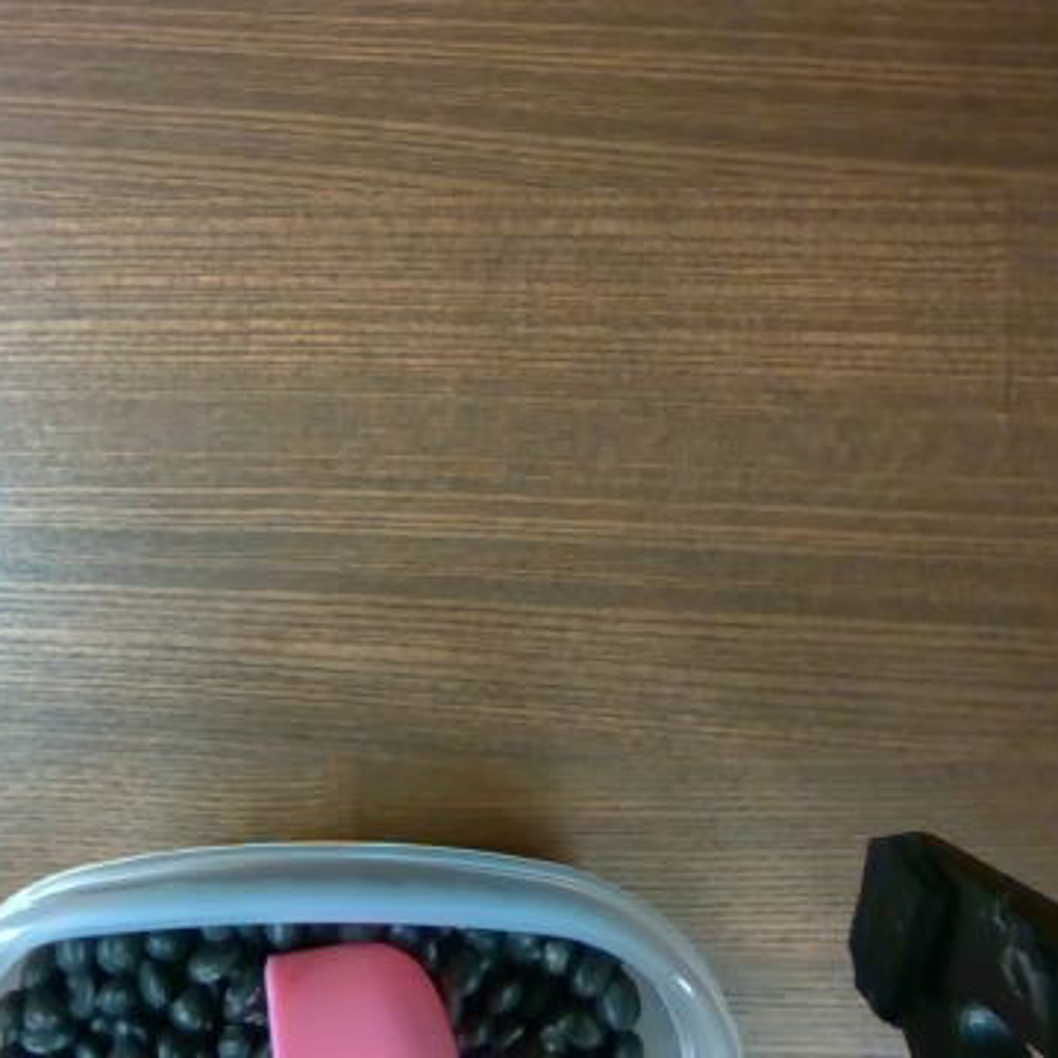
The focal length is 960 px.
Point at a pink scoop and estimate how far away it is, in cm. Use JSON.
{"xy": [357, 1009], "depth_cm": 18.7}
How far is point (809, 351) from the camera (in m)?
0.246
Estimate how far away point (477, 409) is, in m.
0.248
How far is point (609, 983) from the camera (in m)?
0.209
